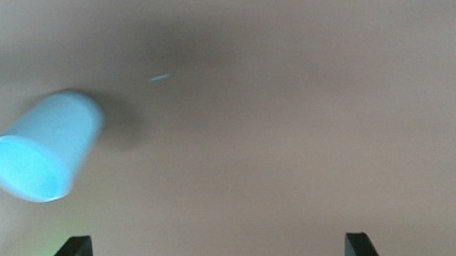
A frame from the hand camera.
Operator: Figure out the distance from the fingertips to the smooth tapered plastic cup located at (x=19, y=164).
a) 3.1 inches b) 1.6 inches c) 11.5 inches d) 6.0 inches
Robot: c) 11.5 inches
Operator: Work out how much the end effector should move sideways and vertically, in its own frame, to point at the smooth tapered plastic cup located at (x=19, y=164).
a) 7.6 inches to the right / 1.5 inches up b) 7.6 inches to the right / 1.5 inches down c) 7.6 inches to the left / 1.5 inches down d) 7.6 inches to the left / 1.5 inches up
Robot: c) 7.6 inches to the left / 1.5 inches down
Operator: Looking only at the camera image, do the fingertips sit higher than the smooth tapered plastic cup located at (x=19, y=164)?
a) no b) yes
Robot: a) no
